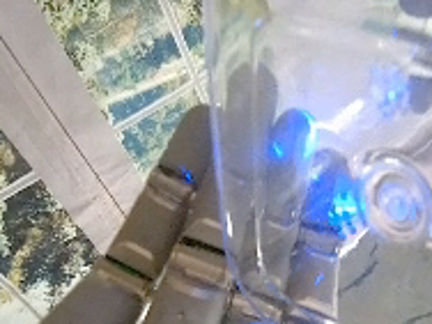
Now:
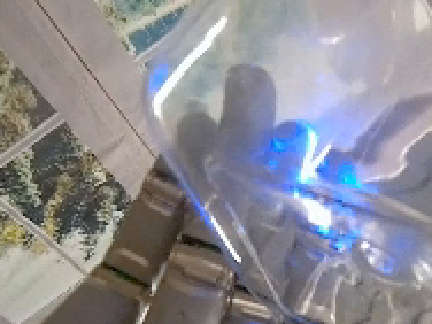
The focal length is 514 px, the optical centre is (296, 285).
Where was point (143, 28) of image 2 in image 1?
[123, 100]
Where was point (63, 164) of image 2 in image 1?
[35, 218]
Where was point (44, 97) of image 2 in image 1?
[22, 156]
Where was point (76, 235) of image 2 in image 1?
[42, 286]
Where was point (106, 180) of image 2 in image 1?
[76, 235]
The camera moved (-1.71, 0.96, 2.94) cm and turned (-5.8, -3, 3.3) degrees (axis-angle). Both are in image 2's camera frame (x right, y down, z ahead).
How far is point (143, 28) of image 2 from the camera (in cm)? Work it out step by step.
Match in image 1: (123, 100)
Lens distortion: small, but non-square pixels can throw off triangulation
Estimated depth ≈ 55.5 cm
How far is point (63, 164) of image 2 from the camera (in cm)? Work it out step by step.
Match in image 1: (35, 218)
Lens distortion: small, but non-square pixels can throw off triangulation
Estimated depth ≈ 60.4 cm
